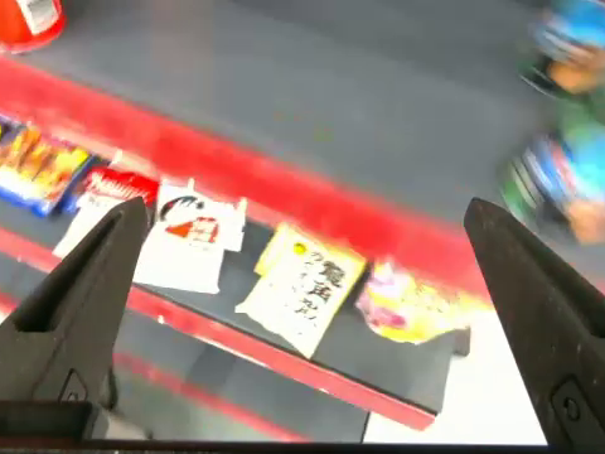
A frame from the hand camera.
The scene depth at the blurred green-patterned can seen at <594, 150> is 9 inches.
The image puts point <407, 24> at a depth of 15 inches.
Looking through the camera, point <172, 228> is about 25 inches away.
